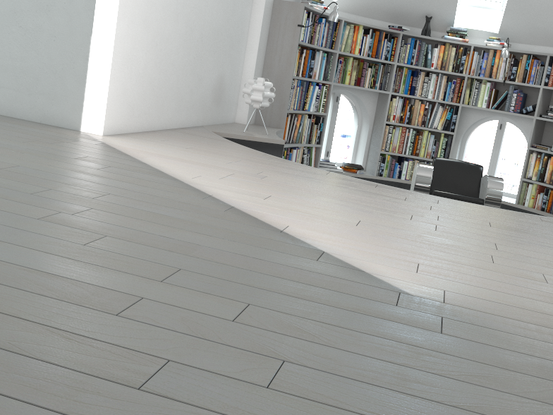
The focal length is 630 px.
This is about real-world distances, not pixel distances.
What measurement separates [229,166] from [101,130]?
3.30ft

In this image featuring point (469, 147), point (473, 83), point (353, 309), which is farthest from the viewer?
point (469, 147)

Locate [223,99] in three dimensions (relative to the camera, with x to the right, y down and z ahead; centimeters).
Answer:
(-52, -108, 618)

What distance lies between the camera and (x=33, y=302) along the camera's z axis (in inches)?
58.0

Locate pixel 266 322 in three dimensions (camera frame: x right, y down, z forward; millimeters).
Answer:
(-23, 282, 1563)

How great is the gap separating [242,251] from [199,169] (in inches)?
58.8

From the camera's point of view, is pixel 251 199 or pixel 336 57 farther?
pixel 336 57

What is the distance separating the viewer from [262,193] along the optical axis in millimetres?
3144

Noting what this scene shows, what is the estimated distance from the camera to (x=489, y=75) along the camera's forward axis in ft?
25.5

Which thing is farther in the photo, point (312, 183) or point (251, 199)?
point (312, 183)

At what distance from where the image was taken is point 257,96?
226 inches

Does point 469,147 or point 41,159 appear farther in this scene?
point 469,147

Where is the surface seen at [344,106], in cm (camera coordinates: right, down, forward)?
(307, -454, 2791)

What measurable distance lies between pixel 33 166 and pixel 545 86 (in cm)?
637

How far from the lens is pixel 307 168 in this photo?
4.22 metres

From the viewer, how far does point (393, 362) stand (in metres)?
1.45

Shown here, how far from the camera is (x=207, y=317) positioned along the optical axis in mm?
1536

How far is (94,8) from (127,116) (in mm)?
769

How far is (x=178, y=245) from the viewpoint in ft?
6.80

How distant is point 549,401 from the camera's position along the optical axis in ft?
4.52

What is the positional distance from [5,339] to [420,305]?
1.13m

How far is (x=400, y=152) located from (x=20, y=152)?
227 inches

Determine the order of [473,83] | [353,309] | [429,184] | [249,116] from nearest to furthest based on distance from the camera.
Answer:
1. [353,309]
2. [429,184]
3. [249,116]
4. [473,83]
